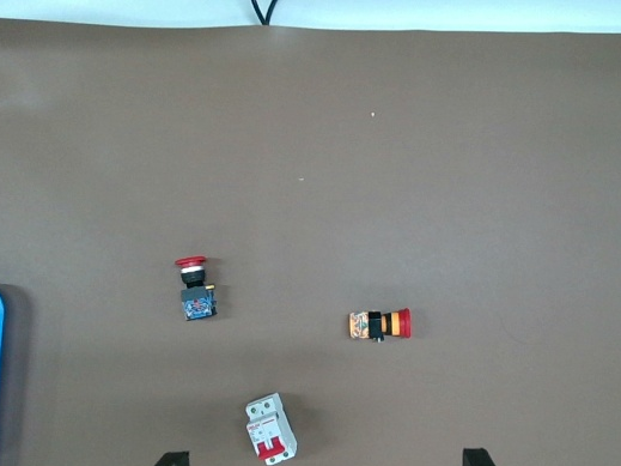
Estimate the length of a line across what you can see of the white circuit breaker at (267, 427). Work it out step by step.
Actual size ~ 7.8 cm
Edge pixels: (258, 399), (280, 461)
Size in pixels = sqrt((280 - 258)**2 + (461 - 399)**2) = 66 px
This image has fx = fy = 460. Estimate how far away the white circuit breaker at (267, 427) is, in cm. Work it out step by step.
Depth = focal length * actual size / size in pixels = 460 * 7.8 / 66 = 54.4 cm
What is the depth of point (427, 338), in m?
0.609
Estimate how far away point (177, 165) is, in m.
0.608
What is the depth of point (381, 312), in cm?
60.9
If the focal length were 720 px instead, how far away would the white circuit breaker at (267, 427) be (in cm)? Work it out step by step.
Depth = focal length * actual size / size in pixels = 720 * 7.8 / 66 = 85.1 cm
